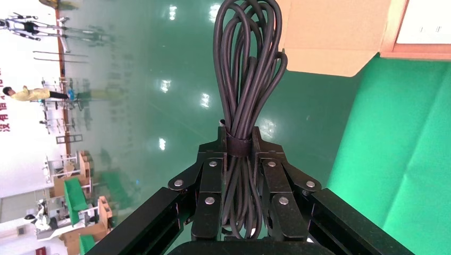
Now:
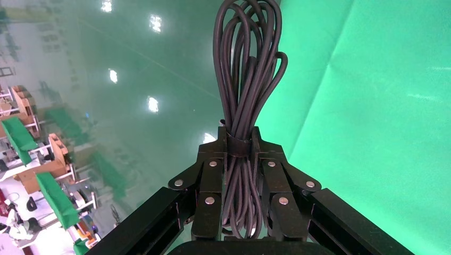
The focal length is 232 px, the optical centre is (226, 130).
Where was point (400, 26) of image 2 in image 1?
out of view
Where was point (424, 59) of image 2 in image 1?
out of view
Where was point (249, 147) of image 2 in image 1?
on the gripper
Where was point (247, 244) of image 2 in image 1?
on the gripper
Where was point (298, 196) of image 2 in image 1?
on the gripper
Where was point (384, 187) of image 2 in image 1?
out of view
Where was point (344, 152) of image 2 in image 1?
out of view
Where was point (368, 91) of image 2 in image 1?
out of view
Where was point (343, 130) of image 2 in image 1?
[434, 244]
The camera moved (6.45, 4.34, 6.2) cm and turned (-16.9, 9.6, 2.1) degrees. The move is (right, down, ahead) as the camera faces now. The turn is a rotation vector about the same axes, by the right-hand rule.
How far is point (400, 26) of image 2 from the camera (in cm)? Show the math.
Same point in image 1: out of view, so can't triangulate
Depth by eye ~ 25.9 cm
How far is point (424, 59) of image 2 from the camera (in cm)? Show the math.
Same point in image 1: out of view, so can't triangulate
Depth by eye ~ 25.6 cm
